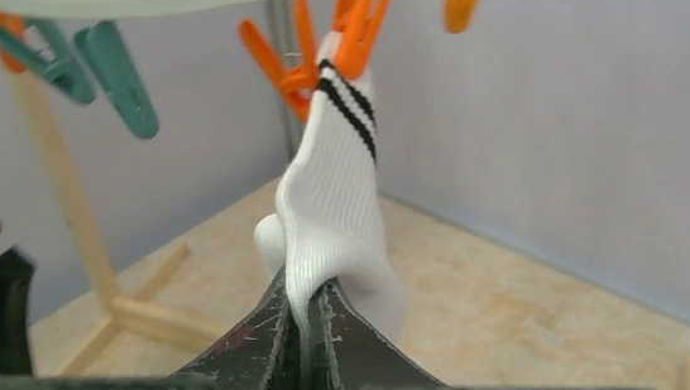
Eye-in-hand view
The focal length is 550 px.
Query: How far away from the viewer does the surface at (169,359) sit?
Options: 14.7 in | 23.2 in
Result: 23.2 in
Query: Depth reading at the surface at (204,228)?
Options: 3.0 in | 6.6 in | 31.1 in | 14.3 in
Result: 31.1 in
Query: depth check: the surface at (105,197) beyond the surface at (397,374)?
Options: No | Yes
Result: Yes
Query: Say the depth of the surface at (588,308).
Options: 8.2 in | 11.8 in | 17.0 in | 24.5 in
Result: 24.5 in
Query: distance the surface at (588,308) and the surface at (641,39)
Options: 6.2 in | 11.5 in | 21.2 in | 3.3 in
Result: 11.5 in
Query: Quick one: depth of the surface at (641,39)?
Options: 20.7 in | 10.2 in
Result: 20.7 in
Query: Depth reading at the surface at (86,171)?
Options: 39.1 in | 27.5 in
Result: 27.5 in
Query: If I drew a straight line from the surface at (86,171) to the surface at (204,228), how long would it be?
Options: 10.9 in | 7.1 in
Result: 7.1 in
